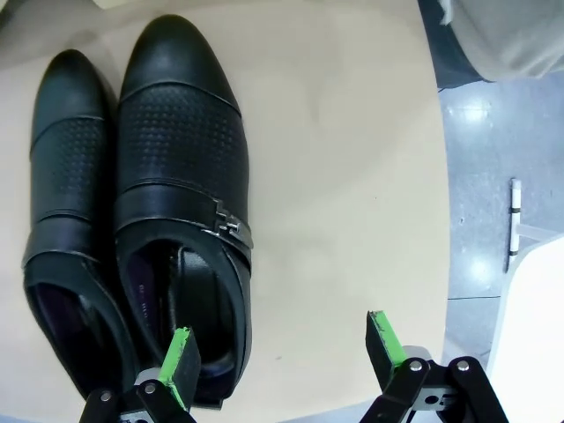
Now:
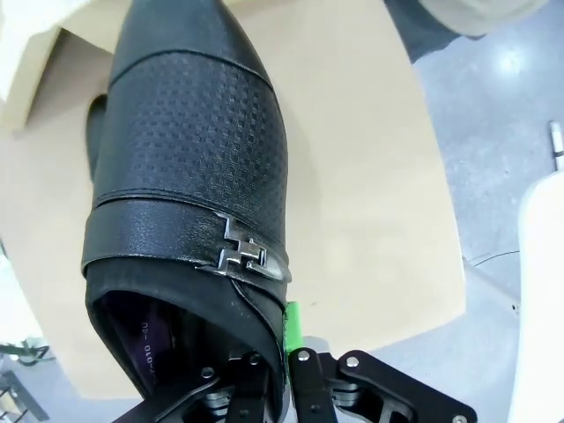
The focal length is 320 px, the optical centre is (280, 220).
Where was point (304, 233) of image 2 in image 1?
[285, 278]
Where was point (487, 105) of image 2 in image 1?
[455, 151]
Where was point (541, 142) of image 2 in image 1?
[500, 196]
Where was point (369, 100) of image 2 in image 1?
[391, 134]
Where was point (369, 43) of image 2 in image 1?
[403, 68]
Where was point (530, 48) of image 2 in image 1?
[508, 103]
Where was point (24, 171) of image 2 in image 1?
out of view
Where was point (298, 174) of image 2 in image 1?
[291, 206]
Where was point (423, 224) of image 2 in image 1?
[417, 283]
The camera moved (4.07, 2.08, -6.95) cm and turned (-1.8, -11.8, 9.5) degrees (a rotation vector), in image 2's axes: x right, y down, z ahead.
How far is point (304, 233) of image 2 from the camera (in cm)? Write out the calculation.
Same point in image 1: (285, 278)
Lens distortion: small
With the camera's turn undone = (285, 278) rotated by (1.8, 11.8, -9.5) degrees = (361, 262)
Shift in x = 361 - 304 = 57 px
Pixels from centre = 361 - 280 = 81 px
Depth = (focal length · move right - pixels from centre · move ahead) / shift = (320 · 4.07 - 81 · (-6.95)) / 57 = (1302.4 - (-562.95)) / 57 = 1865.35 / 57 = 32.7 cm
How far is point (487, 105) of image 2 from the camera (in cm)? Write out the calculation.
Same point in image 1: (455, 151)
Lens distortion: too large to triangulate
Depth by eye ≈ 110.5 cm
